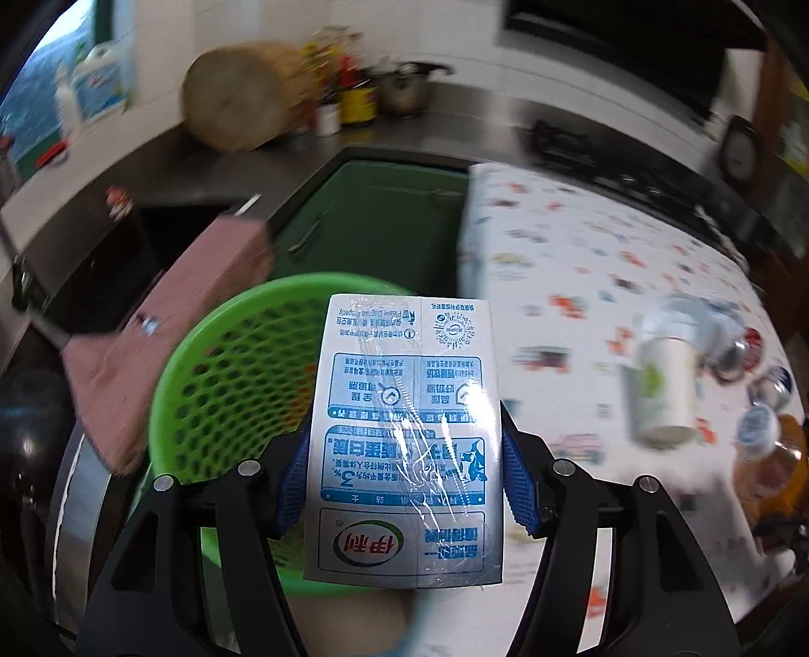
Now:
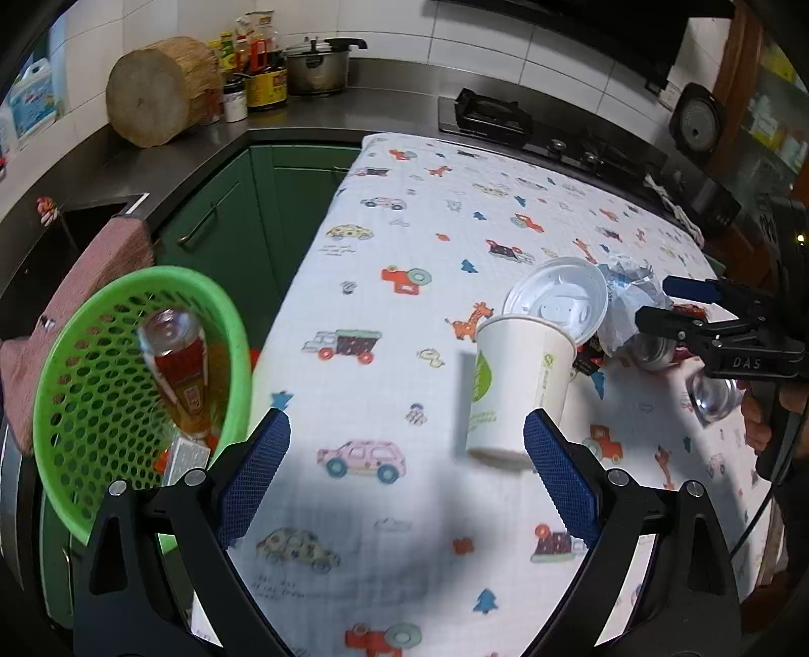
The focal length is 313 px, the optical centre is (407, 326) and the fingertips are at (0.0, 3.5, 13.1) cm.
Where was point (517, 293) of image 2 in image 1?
[648, 319]
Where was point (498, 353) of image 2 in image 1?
[666, 362]
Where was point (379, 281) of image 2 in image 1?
[551, 306]
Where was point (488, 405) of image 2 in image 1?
[663, 398]
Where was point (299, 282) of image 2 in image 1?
[488, 303]
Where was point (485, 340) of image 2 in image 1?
[656, 353]
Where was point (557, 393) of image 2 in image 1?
[693, 392]
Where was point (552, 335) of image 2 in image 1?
[691, 350]
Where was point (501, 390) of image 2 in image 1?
[672, 387]
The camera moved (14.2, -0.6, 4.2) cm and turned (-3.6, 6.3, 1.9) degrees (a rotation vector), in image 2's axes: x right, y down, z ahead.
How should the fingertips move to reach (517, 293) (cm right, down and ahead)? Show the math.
Match in image 1: (648, 319)
Lens distortion: too large to triangulate
Depth by eye ≈ 27.6 cm
Right of the camera ≈ 10.2 cm
Down from the camera ≈ -3.1 cm
Offset = (right, down, depth) - fingertips = (10.2, -3.1, 27.6) - (0.0, 3.5, 13.1) = (10.2, -6.6, 14.5) cm
Would closing now pinch that exact spot? no
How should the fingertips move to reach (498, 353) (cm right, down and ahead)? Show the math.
Match in image 1: (666, 362)
Lens distortion: too large to triangulate
Depth by eye ≈ 18.2 cm
Right of the camera ≈ 5.5 cm
Down from the camera ≈ 1.6 cm
Offset = (right, down, depth) - fingertips = (5.5, 1.6, 18.2) - (0.0, 3.5, 13.1) = (5.5, -1.9, 5.1) cm
Would closing now pinch that exact spot? no
